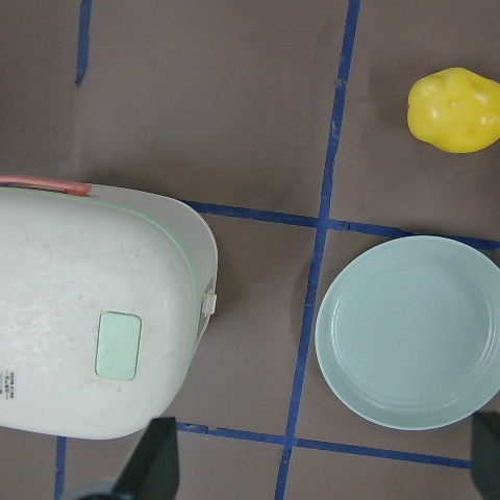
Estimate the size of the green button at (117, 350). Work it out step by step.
Actual span ≈ 4.5 cm
Opposite edges: (114, 379), (121, 313)
Span in pixels = √((121 − 114)² + (379 − 313)²) = 66 px
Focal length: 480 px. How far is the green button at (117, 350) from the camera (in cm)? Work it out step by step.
Depth = focal length × actual span / span in pixels = 480 × 4.5 / 66 = 32.7 cm
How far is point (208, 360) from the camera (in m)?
0.508
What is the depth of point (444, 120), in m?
0.411
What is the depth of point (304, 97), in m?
0.455
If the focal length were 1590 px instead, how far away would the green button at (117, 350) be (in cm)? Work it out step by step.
Depth = focal length × actual span / span in pixels = 1590 × 4.5 / 66 = 108.4 cm
